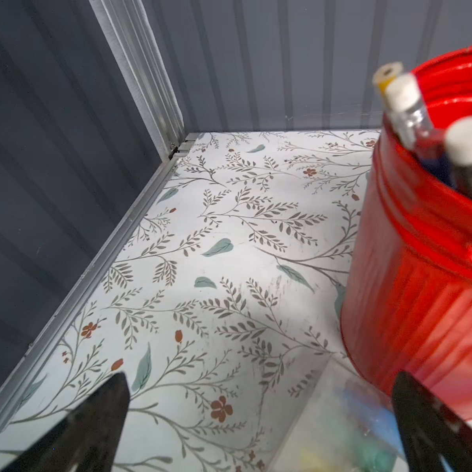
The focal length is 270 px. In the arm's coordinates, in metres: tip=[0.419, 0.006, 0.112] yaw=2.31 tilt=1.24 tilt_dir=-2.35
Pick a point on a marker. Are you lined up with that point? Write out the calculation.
Marker: pixel (468, 143)
Spot straight below the gripper: (280, 436)
Gap right in the picture ≈ 0.054 m
Gap up in the picture ≈ 0.021 m
Picture right, in the arm's axes = (cos(yaw), sin(yaw)) = (cos(2.31), sin(2.31)) = (-0.674, 0.739)
Picture up, in the arm's axes = (-sin(yaw), cos(yaw)) = (-0.739, -0.674)
Move = gap right · picture right + gap up · picture up = 0.054 · (-0.674, 0.739) + 0.021 · (-0.739, -0.674) = (-0.052, 0.026) m
New position = tip + move = (0.419, 0.006) + (-0.052, 0.026) = (0.367, 0.032) m
Length of the move = √((-0.052)² + 0.026²) = 0.058 m
Lined up (within 0.02 m)? 0.058 ≥ 0.02, so no
